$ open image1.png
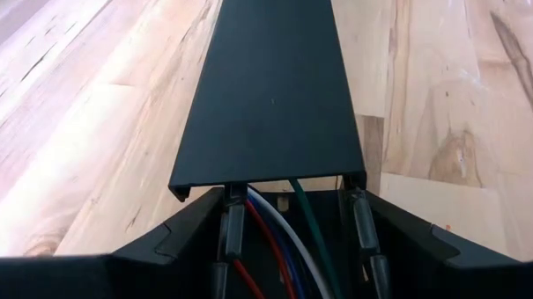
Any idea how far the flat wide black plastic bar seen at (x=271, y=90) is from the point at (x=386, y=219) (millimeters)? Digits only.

56

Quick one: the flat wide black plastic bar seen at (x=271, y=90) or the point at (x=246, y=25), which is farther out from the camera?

point at (x=246, y=25)

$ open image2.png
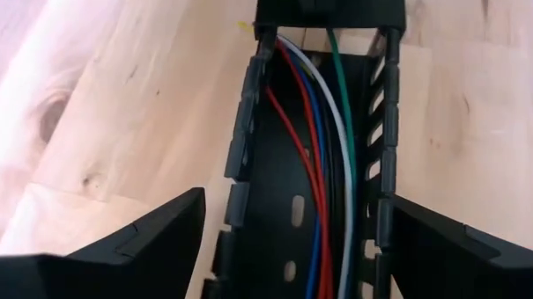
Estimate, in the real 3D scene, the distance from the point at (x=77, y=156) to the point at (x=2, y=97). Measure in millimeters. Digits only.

59

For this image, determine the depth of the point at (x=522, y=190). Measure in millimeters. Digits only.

117

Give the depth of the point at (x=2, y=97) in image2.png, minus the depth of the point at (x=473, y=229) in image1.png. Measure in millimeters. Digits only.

41

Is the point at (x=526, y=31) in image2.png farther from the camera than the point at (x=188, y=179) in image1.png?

yes

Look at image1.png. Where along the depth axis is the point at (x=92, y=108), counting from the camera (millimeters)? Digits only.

162

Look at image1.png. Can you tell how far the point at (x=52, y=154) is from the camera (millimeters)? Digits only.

148

